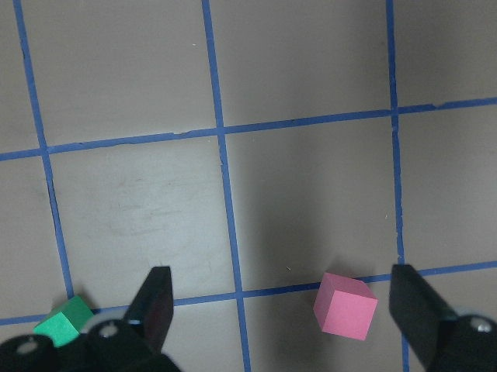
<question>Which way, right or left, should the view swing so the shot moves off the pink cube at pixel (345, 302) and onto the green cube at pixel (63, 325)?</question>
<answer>left</answer>
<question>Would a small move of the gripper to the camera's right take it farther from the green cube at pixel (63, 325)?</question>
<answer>yes</answer>
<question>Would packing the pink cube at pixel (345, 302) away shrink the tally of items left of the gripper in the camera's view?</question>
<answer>no</answer>
